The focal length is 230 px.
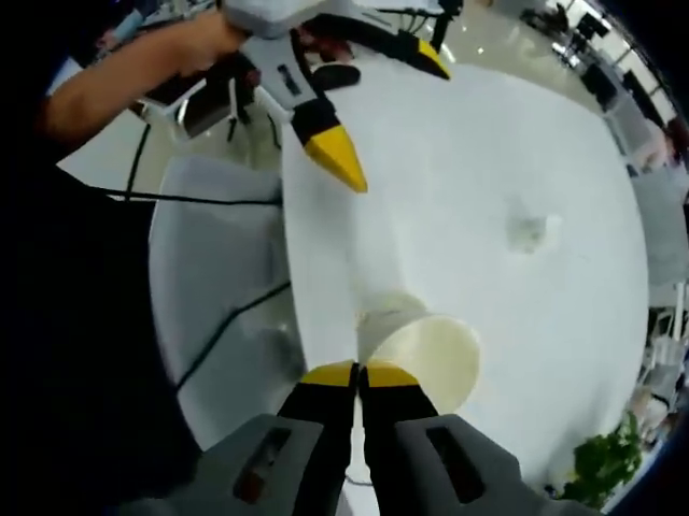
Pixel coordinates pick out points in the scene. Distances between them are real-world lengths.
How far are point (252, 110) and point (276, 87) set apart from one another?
1334 mm

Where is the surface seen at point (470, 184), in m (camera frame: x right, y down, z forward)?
(0.181, -0.122, 0.314)

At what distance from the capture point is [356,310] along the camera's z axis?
29.8cm

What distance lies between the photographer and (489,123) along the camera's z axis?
12.88 inches

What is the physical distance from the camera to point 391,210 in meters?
0.31

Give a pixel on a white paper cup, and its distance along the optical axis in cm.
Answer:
(431, 355), 10.0 cm

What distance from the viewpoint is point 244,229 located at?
273 millimetres

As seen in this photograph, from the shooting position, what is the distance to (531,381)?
11.02 inches

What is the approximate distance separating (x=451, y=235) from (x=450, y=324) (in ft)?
0.77

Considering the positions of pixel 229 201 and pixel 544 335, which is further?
pixel 544 335

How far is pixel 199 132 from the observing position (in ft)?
2.19

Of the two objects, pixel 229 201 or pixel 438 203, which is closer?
pixel 229 201

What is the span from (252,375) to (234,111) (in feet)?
2.88

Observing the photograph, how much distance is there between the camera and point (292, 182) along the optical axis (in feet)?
1.04

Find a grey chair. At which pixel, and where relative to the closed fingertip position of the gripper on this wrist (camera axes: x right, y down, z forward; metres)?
[215,269], offset (-0.175, -0.047, 0.103)

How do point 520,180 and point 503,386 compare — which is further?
point 520,180

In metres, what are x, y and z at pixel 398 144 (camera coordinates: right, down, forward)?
(0.067, -0.184, 0.321)

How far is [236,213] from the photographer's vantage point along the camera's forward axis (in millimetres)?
259

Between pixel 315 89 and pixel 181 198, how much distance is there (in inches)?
7.15
